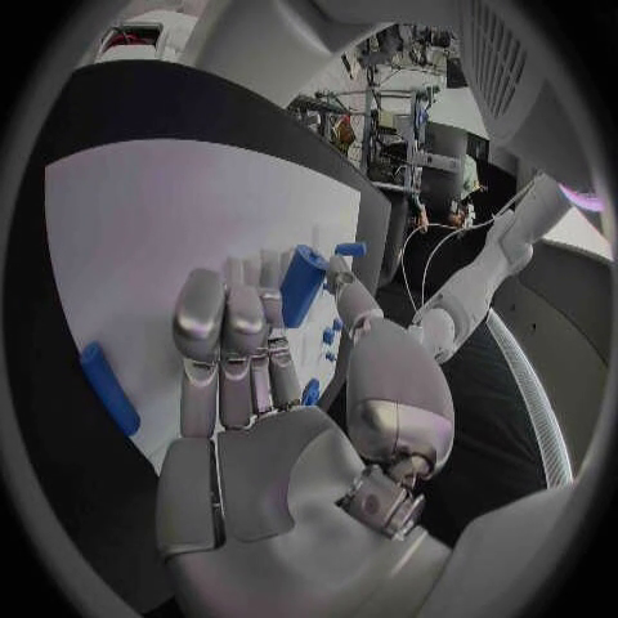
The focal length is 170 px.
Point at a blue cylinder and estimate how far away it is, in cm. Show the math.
Position in the image: (305, 273)
Endpoints: (284, 281), (316, 294)
Span in the image = √((316 - 284)² + (294 - 281)²) = 35 px
Real span ≈ 3.1 cm
Distance = focal length · real span / span in the image = 170 · 3.1 / 35 = 15.1 cm
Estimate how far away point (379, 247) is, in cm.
54.7
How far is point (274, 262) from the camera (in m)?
0.16
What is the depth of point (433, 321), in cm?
29.0
